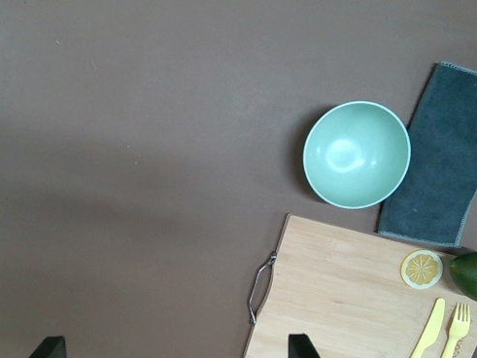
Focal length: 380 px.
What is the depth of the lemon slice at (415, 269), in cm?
53.4
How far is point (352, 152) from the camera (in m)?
0.506
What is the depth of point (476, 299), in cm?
49.4
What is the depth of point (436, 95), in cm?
49.6
